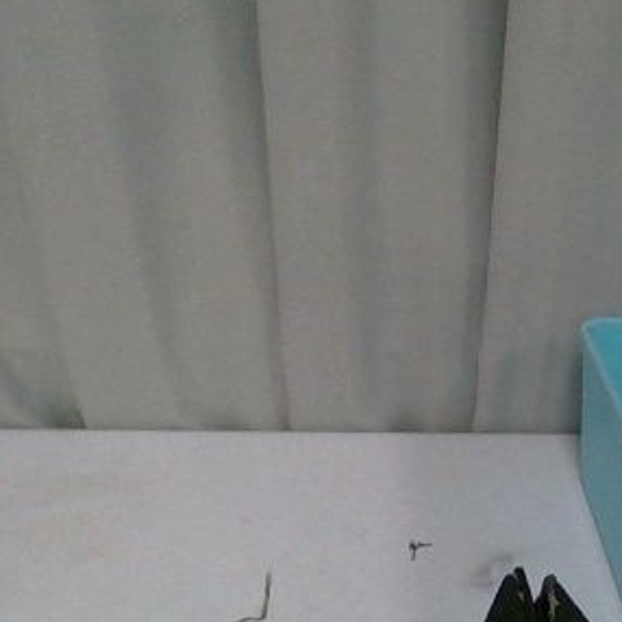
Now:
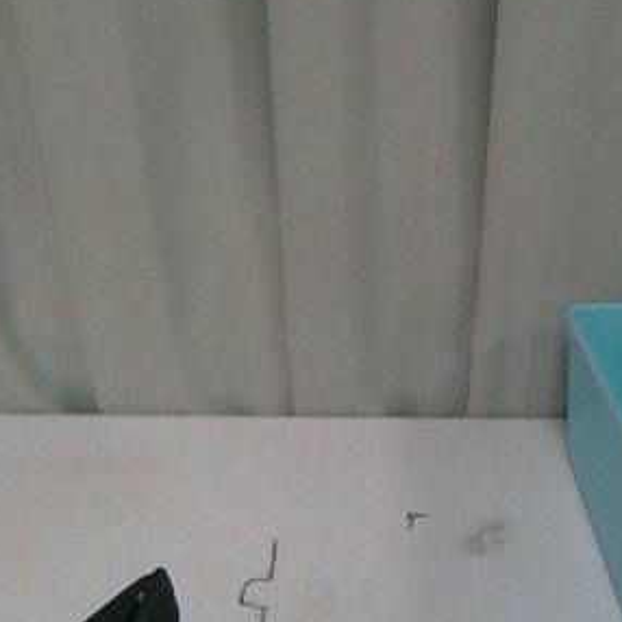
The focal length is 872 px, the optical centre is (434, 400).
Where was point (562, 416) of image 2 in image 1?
[575, 432]
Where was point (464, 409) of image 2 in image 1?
[471, 424]
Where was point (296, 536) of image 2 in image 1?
[291, 568]
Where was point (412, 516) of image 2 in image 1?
[415, 546]
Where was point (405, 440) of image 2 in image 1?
[408, 458]
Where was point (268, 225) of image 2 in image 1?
[260, 232]
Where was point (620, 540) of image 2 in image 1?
out of view
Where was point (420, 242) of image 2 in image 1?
[424, 251]
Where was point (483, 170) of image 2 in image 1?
[492, 174]
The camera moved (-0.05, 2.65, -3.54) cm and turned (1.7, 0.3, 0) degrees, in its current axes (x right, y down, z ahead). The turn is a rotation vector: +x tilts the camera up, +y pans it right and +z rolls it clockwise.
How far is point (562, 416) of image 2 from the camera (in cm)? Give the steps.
Match in image 1: (575, 432)
Lens distortion: small
Without the rotation = (575, 432) rotated by (-1.7, -0.3, 0) degrees = (571, 458)
Disparity in y = 458 - 416 = 42 px
Pixels from centre = 458 - 400 = 58 px
Depth = (focal length * move down - pixels from centre * move ahead) / disparity = (872 * 2.65 - 58 * (-3.54)) / 42 = (2310.8 - (-205.32)) / 42 = 2516.12 / 42 = 59.9 cm
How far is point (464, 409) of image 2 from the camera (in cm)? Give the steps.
Match in image 1: (471, 424)
Lens distortion: small
Without the rotation = (471, 424) rotated by (-1.7, -0.3, 0) degrees = (466, 450)
Disparity in y = 450 - 409 = 41 px
Pixels from centre = 450 - 400 = 50 px
Depth = (focal length * move down - pixels from centre * move ahead) / disparity = (872 * 2.65 - 50 * (-3.54)) / 41 = (2310.8 - (-177)) / 41 = 2487.8 / 41 = 60.7 cm
